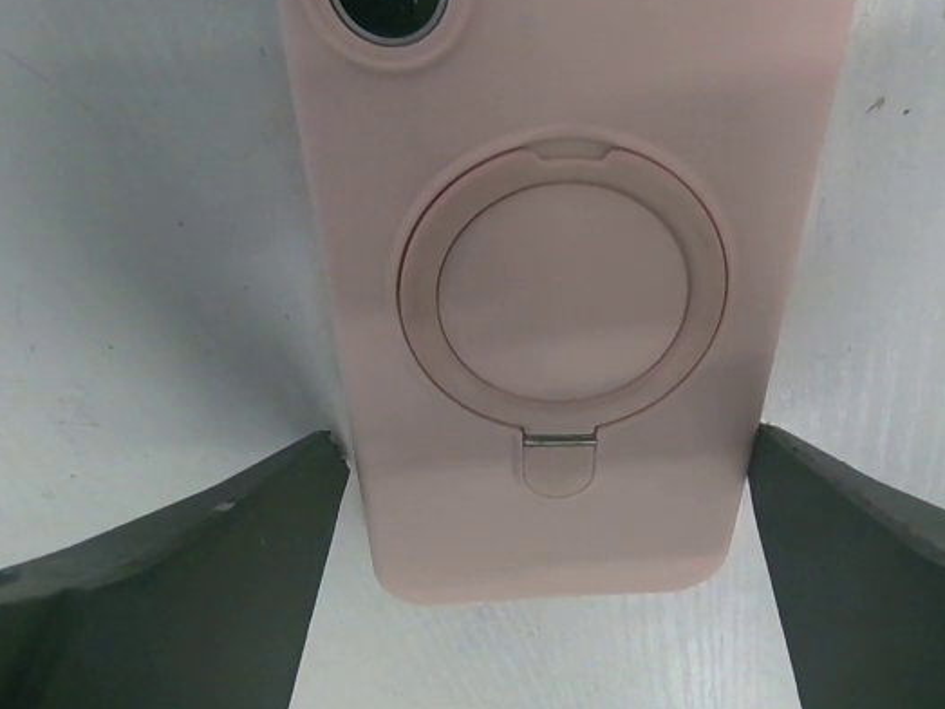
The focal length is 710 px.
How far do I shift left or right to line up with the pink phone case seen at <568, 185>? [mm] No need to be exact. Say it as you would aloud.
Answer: Right: four millimetres.
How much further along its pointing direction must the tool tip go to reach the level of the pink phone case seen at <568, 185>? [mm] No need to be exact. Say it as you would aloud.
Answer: Nine millimetres.
